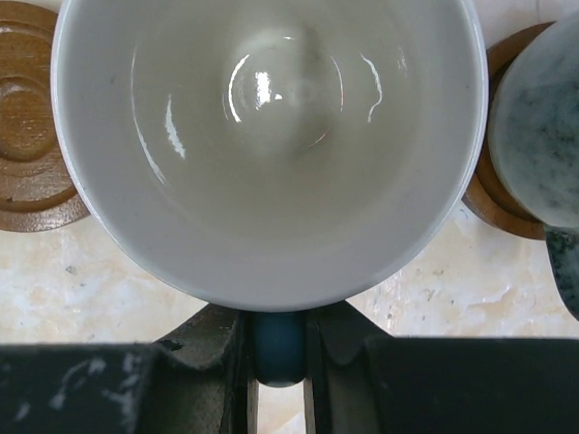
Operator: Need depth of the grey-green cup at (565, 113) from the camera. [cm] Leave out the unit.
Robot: 13.1
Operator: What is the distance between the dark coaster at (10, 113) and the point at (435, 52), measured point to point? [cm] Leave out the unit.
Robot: 19.9
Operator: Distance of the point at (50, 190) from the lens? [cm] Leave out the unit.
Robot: 20.1
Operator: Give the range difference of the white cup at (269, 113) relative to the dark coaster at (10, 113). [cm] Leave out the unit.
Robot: -7.4
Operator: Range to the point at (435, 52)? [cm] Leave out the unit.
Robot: 9.4
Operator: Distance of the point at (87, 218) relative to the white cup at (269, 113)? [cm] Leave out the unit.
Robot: 13.7
